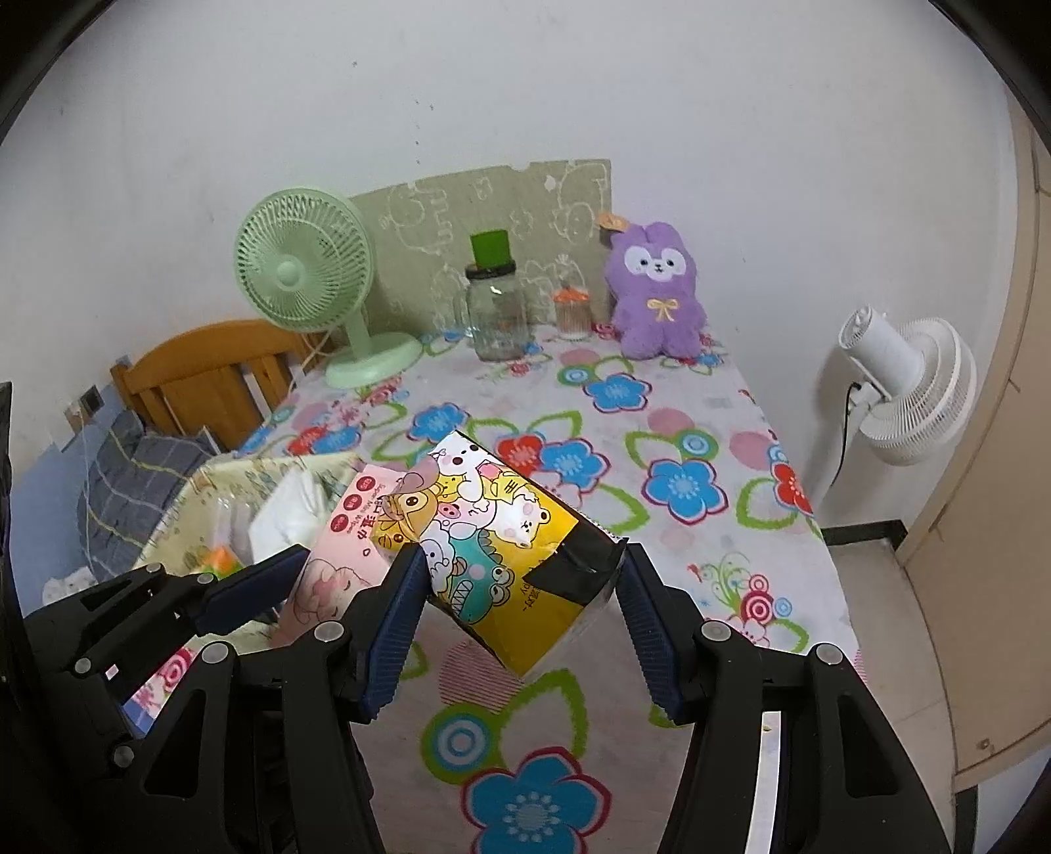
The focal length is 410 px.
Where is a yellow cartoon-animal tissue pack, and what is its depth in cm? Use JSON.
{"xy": [516, 564], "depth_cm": 10.5}
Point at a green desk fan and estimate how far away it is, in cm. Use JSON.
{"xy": [304, 262], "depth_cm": 41.8}
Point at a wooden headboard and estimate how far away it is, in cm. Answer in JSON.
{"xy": [188, 383], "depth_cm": 80.5}
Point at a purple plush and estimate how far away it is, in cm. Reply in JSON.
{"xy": [651, 274], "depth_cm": 50.5}
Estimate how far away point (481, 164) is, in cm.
51.7
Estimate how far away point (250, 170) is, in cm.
50.1
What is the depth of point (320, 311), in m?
0.475
